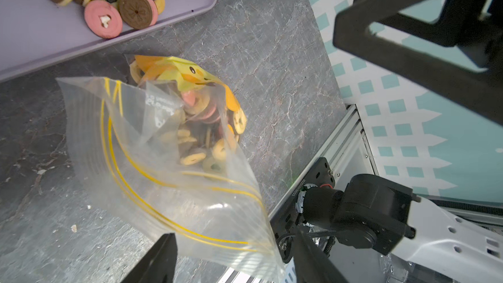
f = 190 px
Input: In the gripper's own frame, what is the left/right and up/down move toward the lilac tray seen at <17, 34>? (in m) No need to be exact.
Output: left: 0.18, up: 0.09
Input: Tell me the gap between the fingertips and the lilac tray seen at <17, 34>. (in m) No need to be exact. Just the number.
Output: 0.23
